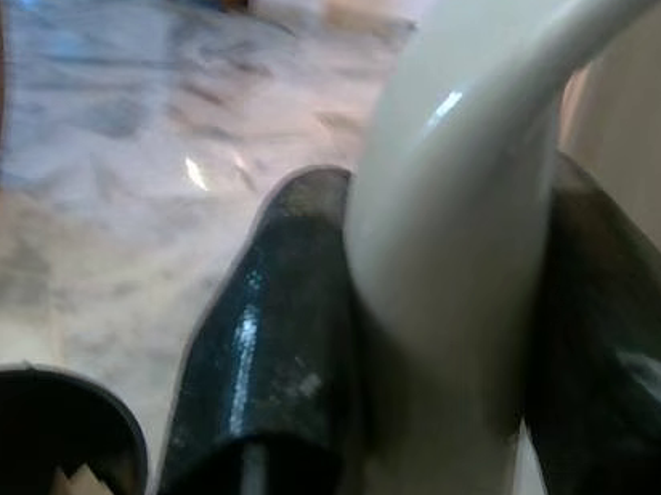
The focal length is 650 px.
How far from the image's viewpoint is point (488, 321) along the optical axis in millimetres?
64

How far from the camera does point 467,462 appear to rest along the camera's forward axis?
0.246ft

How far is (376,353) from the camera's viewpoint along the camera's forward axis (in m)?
0.067

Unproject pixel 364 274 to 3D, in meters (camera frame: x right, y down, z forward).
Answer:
(0.003, 0.003, 0.063)

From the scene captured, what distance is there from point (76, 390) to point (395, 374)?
67.9 centimetres

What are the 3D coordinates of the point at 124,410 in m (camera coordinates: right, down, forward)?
(-0.202, 0.160, 0.660)

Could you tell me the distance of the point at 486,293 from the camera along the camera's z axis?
62 millimetres

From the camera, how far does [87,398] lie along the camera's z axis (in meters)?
0.679

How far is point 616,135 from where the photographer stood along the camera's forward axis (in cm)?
84.0

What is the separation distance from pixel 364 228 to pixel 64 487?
0.777 meters

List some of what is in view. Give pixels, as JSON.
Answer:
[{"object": "cream dustpan handle", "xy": [475, 221]}]

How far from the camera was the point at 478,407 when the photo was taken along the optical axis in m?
0.070

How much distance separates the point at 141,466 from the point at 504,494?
0.598 meters

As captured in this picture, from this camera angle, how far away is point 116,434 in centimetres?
67.5
